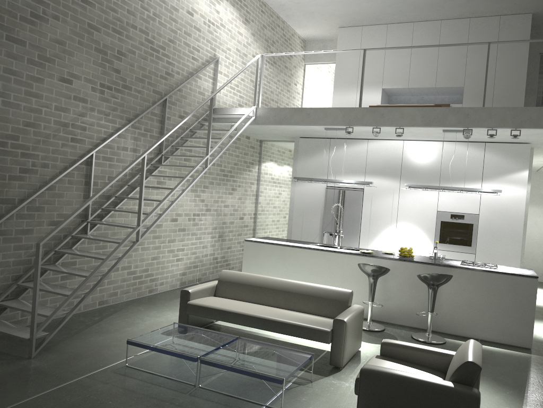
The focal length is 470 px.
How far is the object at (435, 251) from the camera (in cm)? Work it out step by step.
Opposite edges: (436, 240), (435, 259)
True span ≈ 29.3 cm
Span in the image = √((436 − 435)² + (259 − 240)²) = 19 px
Depth = focal length × true span ÷ span in the image = 470 × 29.3 ÷ 19 = 724.8 cm
